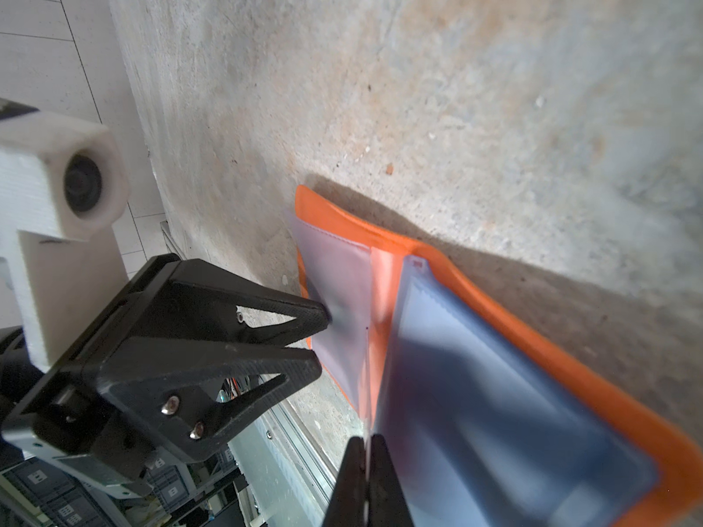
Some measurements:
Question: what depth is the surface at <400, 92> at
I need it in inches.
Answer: ~3.6 inches

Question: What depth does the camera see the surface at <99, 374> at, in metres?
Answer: ~0.107 metres

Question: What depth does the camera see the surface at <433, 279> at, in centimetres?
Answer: ~8.8 centimetres

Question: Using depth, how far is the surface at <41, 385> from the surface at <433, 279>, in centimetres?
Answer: ~14.6 centimetres

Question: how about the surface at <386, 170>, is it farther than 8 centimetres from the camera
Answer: yep

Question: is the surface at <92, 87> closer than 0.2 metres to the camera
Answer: nope

